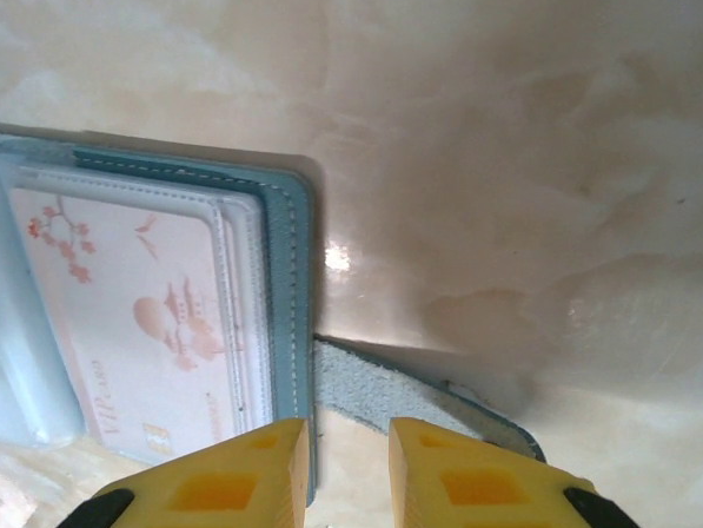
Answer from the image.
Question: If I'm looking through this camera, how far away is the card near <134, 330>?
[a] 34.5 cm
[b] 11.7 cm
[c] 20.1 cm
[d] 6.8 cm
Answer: b

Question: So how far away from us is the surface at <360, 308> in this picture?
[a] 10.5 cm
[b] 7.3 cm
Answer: a

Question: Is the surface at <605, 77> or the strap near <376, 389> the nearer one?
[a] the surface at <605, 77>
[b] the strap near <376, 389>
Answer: a

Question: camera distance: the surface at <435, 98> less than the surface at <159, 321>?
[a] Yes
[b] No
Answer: a

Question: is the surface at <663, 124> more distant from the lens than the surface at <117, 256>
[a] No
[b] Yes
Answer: a

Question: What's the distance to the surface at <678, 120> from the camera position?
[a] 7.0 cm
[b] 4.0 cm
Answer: a

